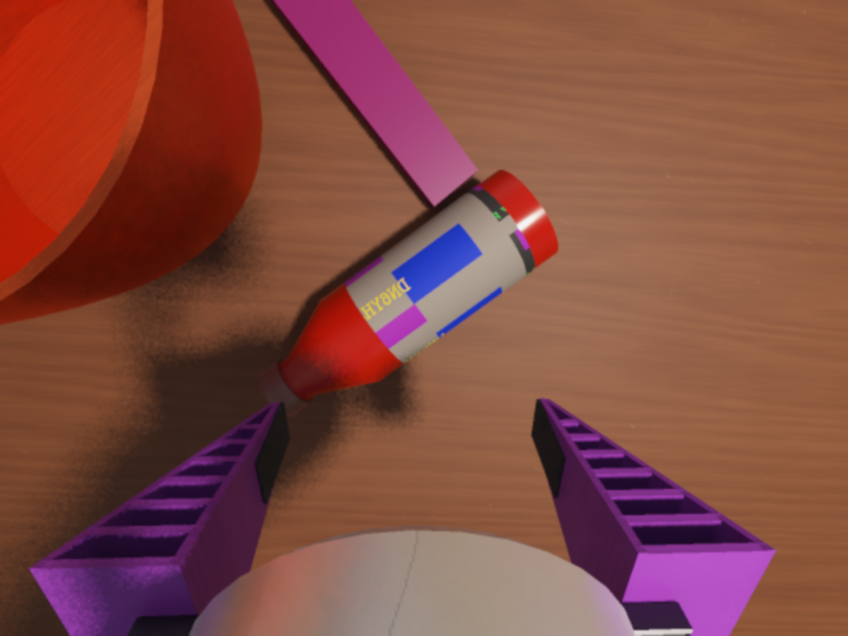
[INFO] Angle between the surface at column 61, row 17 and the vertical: 90 degrees
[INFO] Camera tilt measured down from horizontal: 81 degrees
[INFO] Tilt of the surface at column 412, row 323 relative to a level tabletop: 20 degrees
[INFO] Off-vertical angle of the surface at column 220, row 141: 3 degrees
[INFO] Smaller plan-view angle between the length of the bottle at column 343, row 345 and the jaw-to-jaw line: 36 degrees
